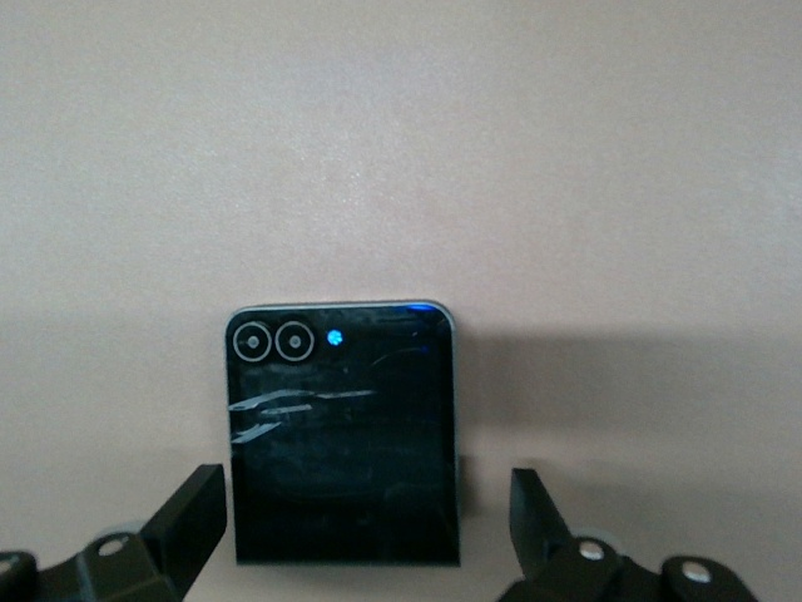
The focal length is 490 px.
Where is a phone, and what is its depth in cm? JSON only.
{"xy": [343, 427], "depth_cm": 15.0}
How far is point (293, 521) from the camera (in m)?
0.152
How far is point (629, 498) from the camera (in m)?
0.159
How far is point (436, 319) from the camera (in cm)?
14.8
